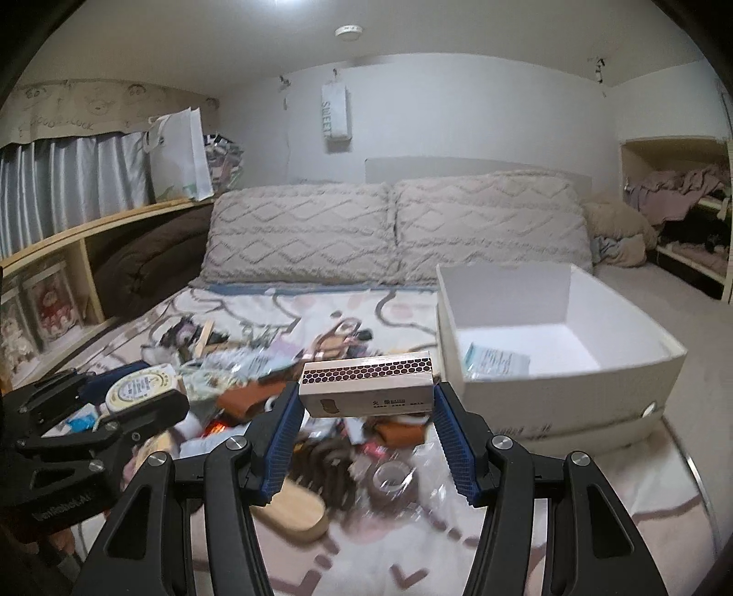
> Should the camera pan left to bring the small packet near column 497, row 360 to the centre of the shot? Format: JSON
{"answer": "no"}
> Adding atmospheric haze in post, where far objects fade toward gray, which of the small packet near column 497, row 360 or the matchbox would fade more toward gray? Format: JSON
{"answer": "the small packet"}
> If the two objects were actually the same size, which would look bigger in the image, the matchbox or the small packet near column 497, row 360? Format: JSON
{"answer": "the matchbox"}
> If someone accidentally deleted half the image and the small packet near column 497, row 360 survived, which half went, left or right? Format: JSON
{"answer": "left"}
